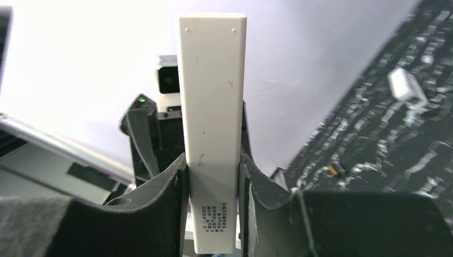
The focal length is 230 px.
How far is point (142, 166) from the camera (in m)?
0.255
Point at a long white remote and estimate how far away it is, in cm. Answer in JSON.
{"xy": [211, 32], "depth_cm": 9.4}
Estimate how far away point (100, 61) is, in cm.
69.9
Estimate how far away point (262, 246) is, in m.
0.067
